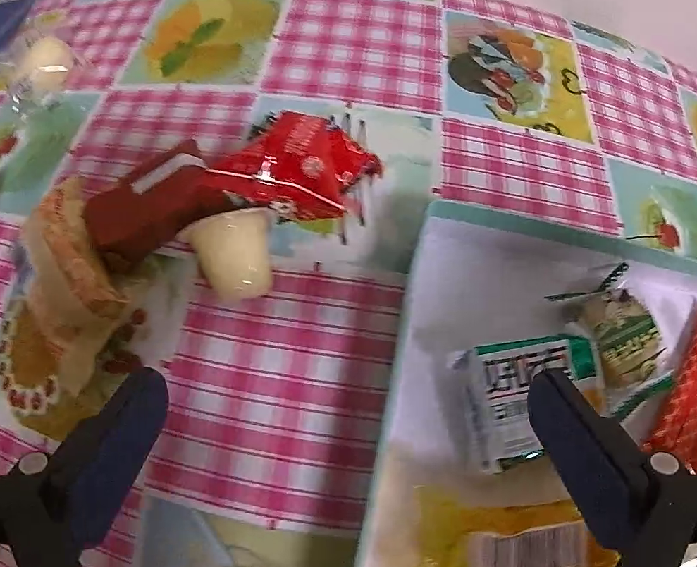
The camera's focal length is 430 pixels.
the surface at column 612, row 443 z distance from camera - 2.9 inches.
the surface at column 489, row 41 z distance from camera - 11.6 inches.
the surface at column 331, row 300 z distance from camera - 8.4 inches.
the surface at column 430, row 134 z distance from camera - 10.3 inches.
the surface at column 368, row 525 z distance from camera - 5.9 inches.
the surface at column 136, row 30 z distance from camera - 11.6 inches.
